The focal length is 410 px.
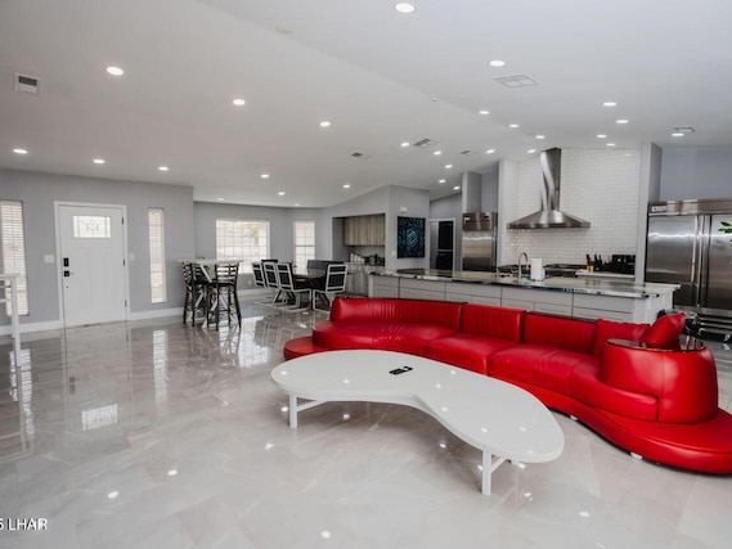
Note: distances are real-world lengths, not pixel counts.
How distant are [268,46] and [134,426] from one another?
2.97 m

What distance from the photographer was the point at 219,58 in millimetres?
3119

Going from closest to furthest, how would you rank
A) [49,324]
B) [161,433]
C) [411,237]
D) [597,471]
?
[597,471] → [161,433] → [49,324] → [411,237]

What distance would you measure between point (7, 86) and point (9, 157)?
9.34ft

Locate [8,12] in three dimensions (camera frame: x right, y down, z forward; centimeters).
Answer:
(-211, -155, 244)

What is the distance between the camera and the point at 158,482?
2326 mm

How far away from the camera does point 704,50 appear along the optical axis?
288 cm

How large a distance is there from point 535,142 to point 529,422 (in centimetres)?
560

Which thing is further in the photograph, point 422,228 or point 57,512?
point 422,228

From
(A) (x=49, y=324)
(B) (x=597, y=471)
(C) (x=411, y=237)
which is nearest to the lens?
(B) (x=597, y=471)

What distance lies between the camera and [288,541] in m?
1.86

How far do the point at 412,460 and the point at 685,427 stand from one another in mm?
1692

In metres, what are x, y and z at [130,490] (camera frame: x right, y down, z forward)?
(-1.28, 1.18, 2.26)

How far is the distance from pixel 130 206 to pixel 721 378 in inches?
344

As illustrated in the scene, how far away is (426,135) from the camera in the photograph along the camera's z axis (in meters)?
5.66

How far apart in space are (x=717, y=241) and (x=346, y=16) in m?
5.82

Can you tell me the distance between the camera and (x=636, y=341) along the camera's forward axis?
2.99 m

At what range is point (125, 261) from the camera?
7377mm

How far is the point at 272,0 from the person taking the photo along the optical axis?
2.47 meters

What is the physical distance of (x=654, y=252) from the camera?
601 cm

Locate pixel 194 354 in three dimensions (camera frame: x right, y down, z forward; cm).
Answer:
(-209, 98, 506)

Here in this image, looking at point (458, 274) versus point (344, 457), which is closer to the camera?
point (344, 457)

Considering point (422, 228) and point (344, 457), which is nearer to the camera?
point (344, 457)
